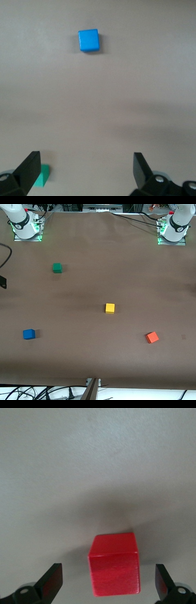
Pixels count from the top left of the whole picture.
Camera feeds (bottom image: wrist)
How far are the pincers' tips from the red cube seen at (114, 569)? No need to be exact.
0.03 meters.

